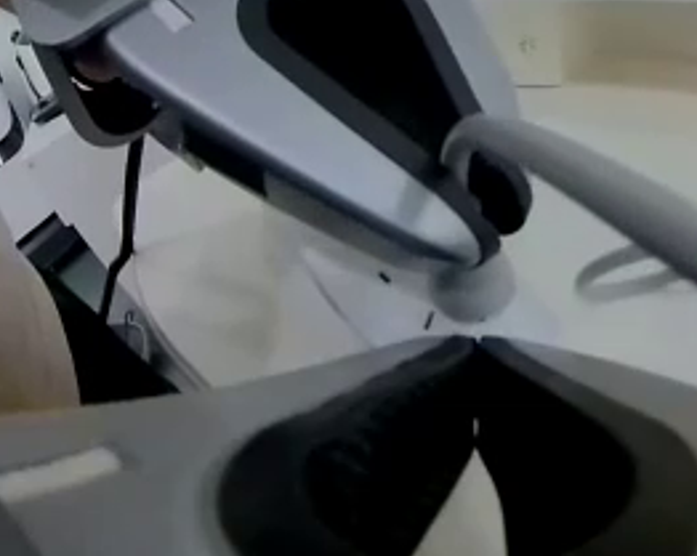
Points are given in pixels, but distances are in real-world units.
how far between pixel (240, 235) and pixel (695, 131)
about 324 millimeters

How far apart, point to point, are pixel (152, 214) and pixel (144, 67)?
about 280 millimeters

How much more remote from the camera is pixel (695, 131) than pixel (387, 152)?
about 85 millimeters

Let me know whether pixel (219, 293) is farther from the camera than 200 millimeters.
yes

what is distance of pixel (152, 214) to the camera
about 359 millimeters

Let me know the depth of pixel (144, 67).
about 102 millimeters

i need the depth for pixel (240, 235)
about 291 millimeters

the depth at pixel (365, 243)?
about 114 millimeters

